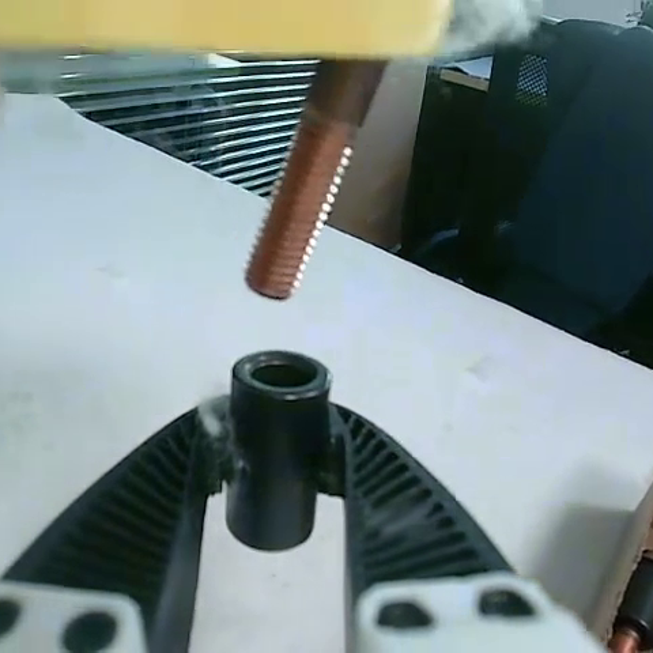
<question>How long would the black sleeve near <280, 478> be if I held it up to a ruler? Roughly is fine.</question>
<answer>41 millimeters</answer>
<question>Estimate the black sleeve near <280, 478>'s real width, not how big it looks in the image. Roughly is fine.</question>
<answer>19 millimeters</answer>
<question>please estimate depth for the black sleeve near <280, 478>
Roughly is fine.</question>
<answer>120 millimeters</answer>
